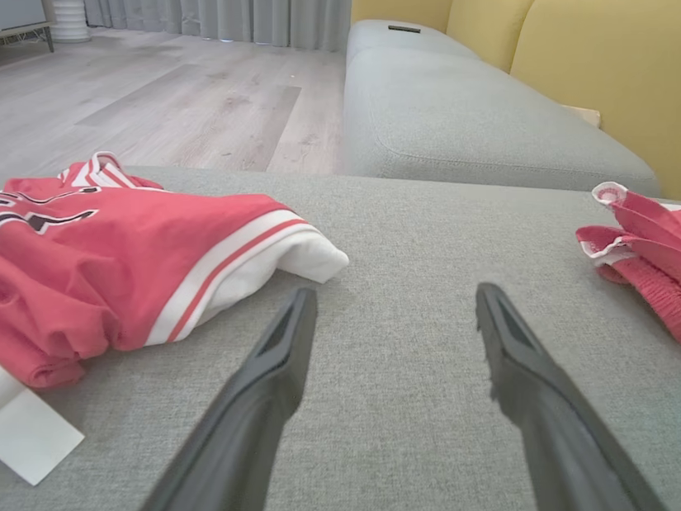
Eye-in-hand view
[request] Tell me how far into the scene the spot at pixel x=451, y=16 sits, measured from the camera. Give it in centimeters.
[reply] 250.7 centimeters
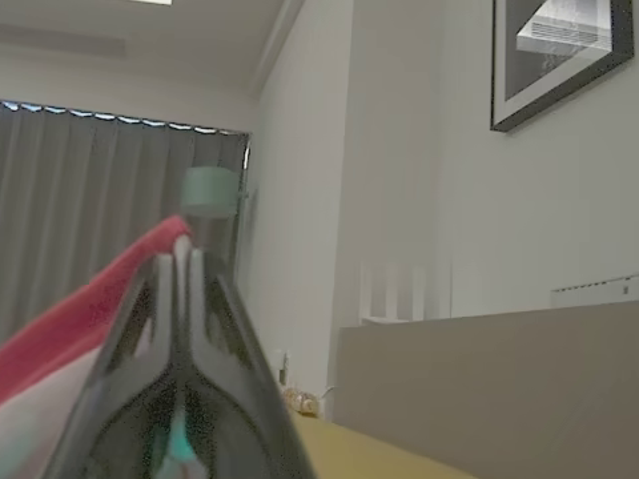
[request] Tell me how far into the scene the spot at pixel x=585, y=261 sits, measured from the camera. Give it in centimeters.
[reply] 129.4 centimeters
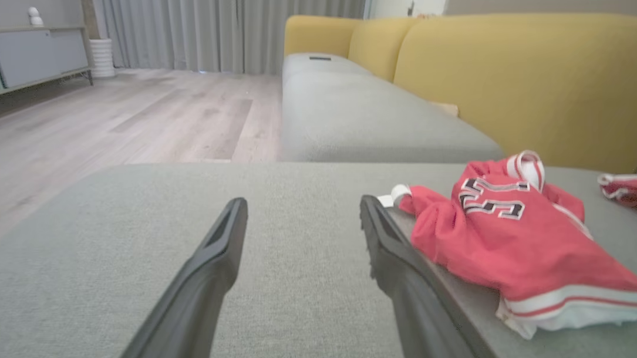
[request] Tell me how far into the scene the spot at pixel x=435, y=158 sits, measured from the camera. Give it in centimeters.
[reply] 73.7 centimeters
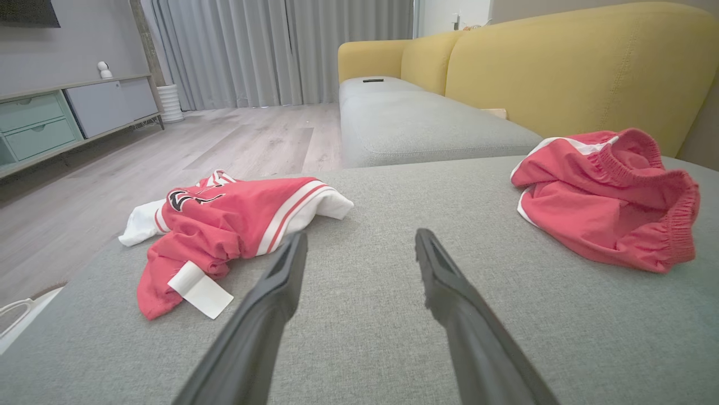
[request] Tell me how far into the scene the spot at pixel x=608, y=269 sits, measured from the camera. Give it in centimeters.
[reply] 25.7 centimeters
